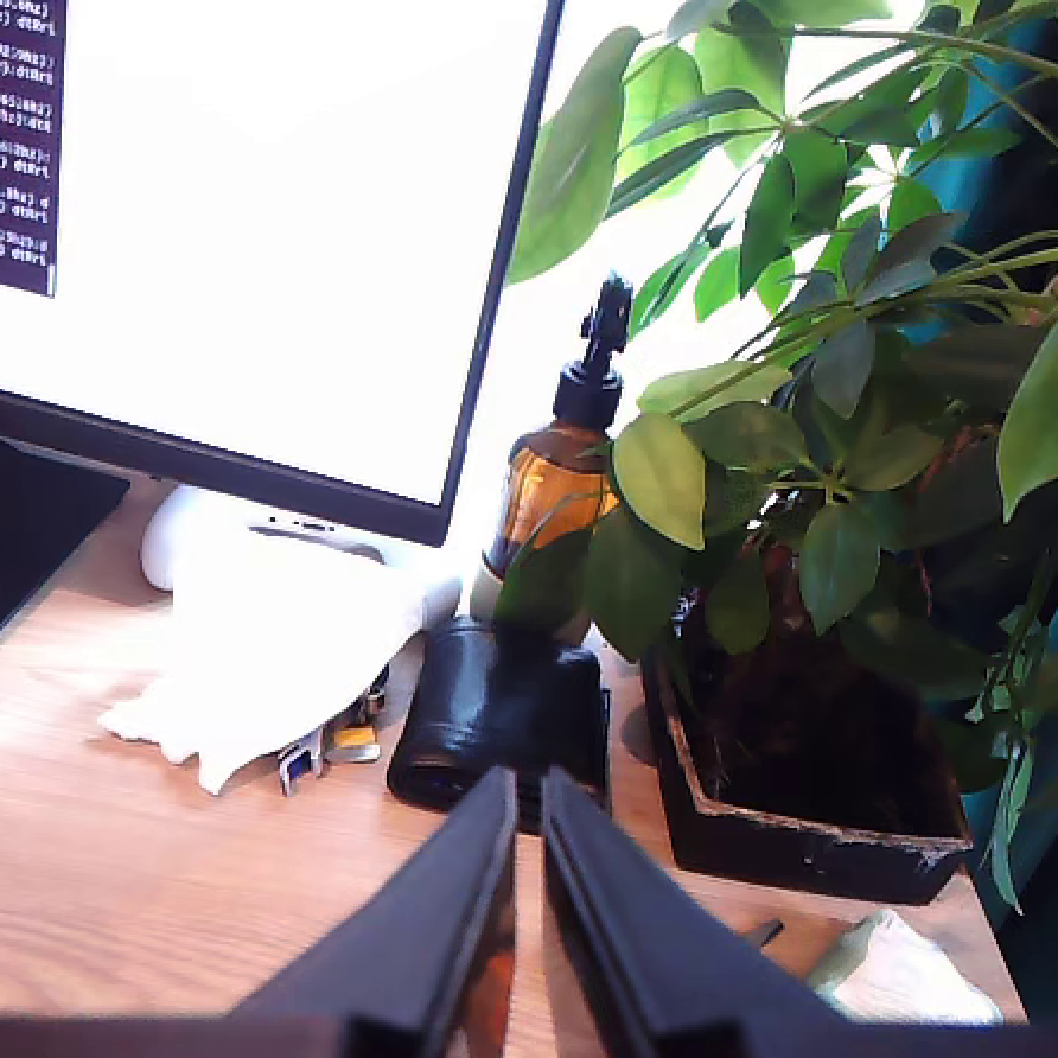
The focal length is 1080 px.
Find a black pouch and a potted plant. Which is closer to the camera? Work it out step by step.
Black pouch: at (492, 708), depth ≈ 48.7 cm
Potted plant: at (852, 499), depth ≈ 36.9 cm
Compare the depths: 36.9 < 48.7
Closer to the camera: potted plant
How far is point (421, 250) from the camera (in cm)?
37.0
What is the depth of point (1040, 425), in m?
0.196
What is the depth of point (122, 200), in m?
0.373
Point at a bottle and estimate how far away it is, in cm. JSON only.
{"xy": [556, 487], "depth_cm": 51.1}
